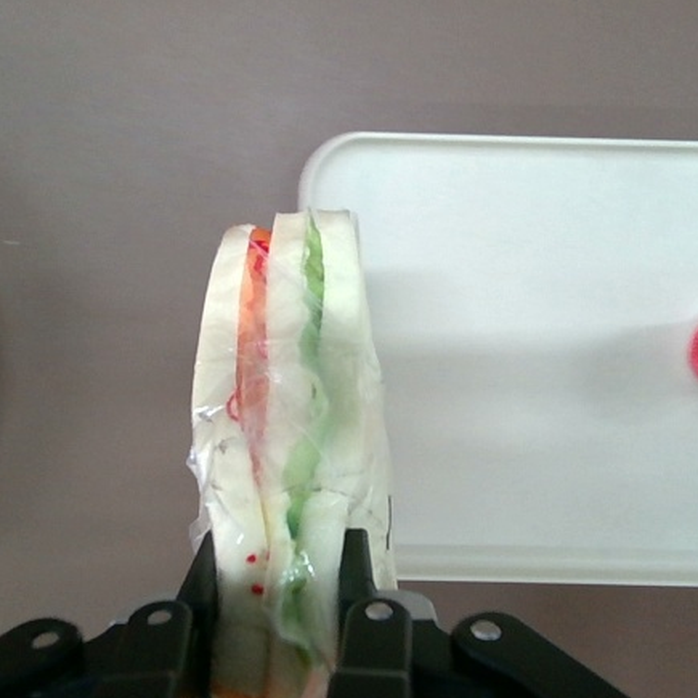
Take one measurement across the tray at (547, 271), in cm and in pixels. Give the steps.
True span ≈ 26.8 cm
Edge pixels: (562, 582), (573, 139)
Span in pixels = √((573 - 562)² + (582 - 139)²) = 443 px
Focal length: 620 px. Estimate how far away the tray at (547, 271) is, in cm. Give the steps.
Depth = focal length × true span / span in pixels = 620 × 26.8 / 443 = 37.5 cm
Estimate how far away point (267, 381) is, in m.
0.145
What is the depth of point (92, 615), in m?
0.404
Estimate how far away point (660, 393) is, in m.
0.370
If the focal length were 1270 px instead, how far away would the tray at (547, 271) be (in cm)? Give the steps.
Depth = focal length × true span / span in pixels = 1270 × 26.8 / 443 = 76.8 cm
